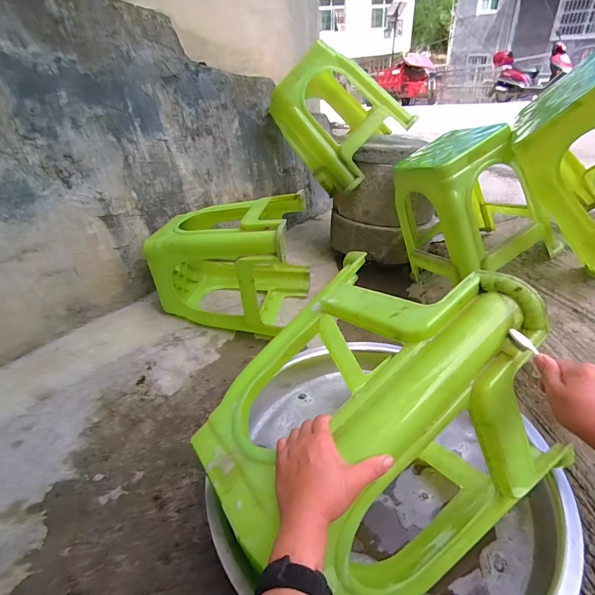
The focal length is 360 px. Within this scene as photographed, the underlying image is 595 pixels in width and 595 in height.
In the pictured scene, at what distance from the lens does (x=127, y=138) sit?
1132 mm

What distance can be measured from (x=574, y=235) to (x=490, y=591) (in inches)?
36.61

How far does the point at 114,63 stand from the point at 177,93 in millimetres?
221

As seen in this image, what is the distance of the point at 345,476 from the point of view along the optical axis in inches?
15.17

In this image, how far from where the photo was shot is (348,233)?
1588mm

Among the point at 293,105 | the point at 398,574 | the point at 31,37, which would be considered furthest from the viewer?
the point at 293,105

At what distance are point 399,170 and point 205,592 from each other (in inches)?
49.29

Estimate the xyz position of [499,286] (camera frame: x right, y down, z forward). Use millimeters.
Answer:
(274, -15, 487)

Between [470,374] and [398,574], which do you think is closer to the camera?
[470,374]

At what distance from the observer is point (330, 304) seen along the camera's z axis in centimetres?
64.8

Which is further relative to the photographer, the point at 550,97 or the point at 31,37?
the point at 550,97

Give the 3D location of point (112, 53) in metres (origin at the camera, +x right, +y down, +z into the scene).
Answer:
(-0.539, -0.711, 1.046)

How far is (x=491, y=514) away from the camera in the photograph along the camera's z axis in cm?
56.1

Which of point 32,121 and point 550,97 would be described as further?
point 550,97

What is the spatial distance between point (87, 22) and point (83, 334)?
887 mm

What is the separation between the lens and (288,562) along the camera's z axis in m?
0.308

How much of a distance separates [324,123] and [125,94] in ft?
3.971

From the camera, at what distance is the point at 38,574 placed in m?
0.613

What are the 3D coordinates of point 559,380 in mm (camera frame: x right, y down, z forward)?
(294, 93, 402)

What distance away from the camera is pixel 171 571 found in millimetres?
675

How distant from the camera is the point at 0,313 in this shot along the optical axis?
3.142 ft

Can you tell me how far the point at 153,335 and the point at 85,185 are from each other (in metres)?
0.515

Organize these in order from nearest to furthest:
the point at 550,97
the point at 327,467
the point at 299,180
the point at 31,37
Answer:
the point at 327,467, the point at 31,37, the point at 550,97, the point at 299,180
